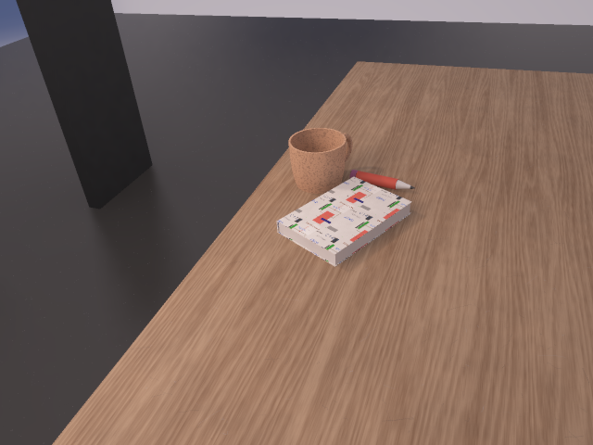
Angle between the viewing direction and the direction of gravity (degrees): 55°
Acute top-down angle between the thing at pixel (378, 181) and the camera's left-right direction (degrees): 29°
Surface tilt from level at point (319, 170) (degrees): 87°
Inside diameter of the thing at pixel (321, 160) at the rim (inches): 4in
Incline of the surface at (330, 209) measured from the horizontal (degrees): 0°
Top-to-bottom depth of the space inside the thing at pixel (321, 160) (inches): 3in
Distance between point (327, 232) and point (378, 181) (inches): 7in
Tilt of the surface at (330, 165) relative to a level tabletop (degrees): 87°
